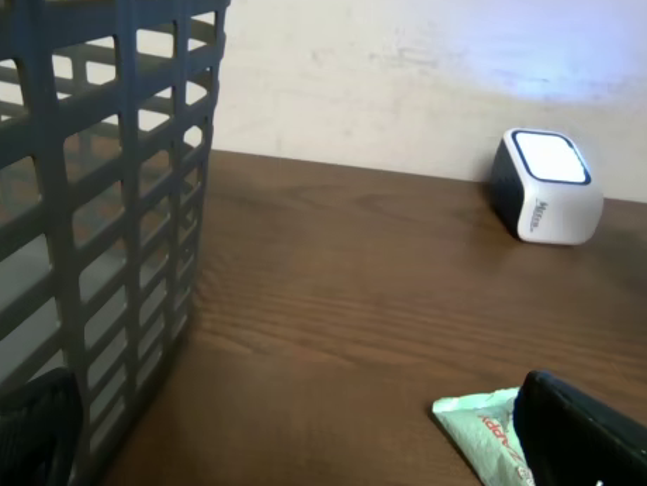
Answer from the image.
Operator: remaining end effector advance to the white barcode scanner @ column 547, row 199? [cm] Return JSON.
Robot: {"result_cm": 36}
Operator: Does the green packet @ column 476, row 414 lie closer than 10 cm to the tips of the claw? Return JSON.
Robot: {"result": false}
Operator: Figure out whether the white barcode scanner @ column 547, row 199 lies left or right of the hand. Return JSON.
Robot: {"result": "right"}
